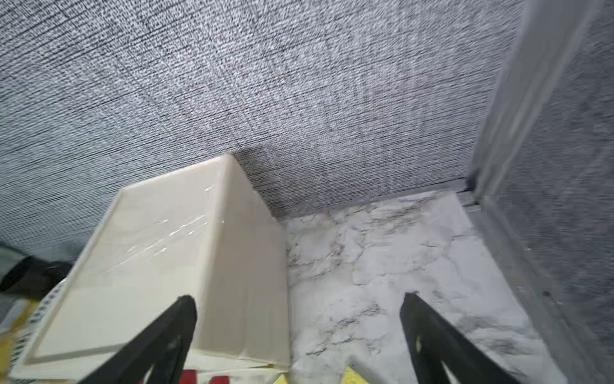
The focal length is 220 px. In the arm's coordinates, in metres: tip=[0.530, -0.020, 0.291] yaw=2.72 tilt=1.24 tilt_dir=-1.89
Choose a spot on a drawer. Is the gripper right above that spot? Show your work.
Drawer: at (159, 266)
Spot straight below the gripper: (357, 374)
Error right in the image ≈ -0.162 m
Error up in the image ≈ 0.063 m
Image right, in the arm's axes = (cos(yaw), sin(yaw)) = (cos(2.72), sin(2.72)) = (-0.912, 0.409)
Image up, in the arm's axes = (-sin(yaw), cos(yaw)) = (-0.409, -0.912)
Move = error right · image right + error up · image up = -0.162 · (-0.912, 0.409) + 0.063 · (-0.409, -0.912) = (0.122, -0.124) m
Goal = tip + move = (0.530, -0.020) + (0.122, -0.124) = (0.652, -0.144) m
Length of the move = √(0.122² + (-0.124)²) = 0.174 m
Lined up (within 0.02 m)? 0.174 ≥ 0.02, so no
